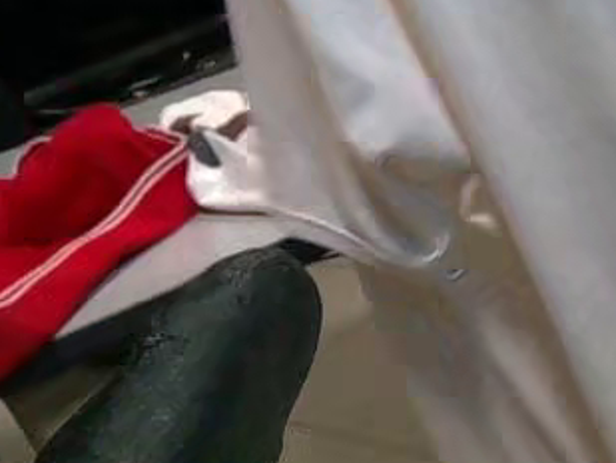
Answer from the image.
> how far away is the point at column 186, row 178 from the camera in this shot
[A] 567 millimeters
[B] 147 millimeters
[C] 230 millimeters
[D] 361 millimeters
[A] 567 millimeters
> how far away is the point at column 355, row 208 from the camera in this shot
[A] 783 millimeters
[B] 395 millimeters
[B] 395 millimeters
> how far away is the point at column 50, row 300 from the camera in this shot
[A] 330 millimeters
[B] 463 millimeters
[B] 463 millimeters
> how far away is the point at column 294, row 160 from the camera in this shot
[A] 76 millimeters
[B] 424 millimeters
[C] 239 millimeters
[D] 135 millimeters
[B] 424 millimeters
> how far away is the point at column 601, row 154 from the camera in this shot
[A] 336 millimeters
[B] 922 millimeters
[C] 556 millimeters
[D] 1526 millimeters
[A] 336 millimeters
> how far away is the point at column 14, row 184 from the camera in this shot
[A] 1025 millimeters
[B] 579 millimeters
[B] 579 millimeters
